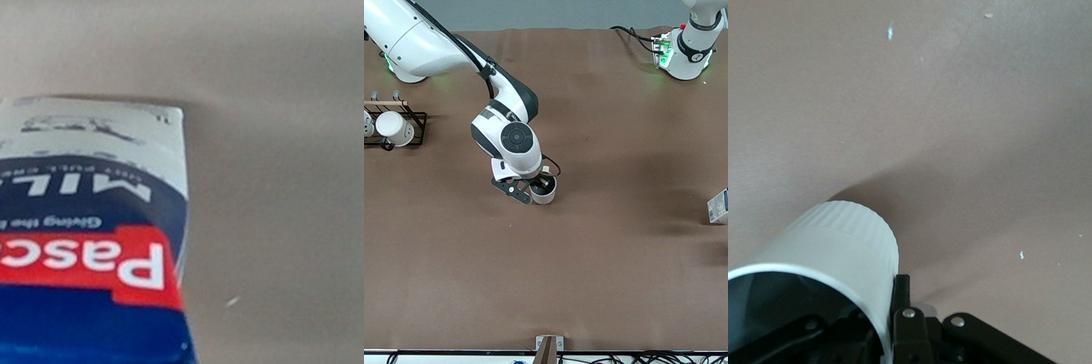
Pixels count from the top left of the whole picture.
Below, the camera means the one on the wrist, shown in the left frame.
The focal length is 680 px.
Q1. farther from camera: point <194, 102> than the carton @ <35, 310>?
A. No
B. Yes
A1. B

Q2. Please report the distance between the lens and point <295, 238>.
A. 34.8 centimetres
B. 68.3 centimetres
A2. A

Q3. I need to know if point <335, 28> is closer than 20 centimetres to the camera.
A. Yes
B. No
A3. B

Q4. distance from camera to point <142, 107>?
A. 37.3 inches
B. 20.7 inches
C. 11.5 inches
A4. C

